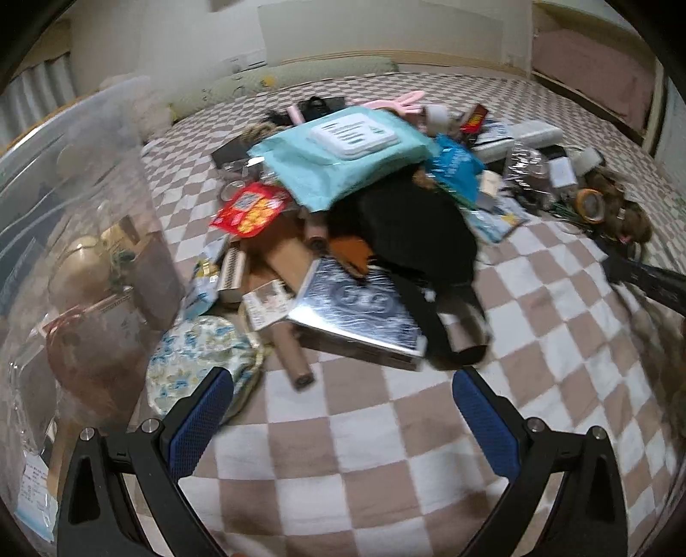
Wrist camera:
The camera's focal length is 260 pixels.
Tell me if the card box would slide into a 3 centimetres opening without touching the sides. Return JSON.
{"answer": false}
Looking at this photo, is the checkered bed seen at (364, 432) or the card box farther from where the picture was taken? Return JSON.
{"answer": "card box"}
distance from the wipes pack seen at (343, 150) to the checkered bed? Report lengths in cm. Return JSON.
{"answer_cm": 20.1}
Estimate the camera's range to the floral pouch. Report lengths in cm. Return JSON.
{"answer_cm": 15.8}
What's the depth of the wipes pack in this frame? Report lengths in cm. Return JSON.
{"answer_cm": 18.6}
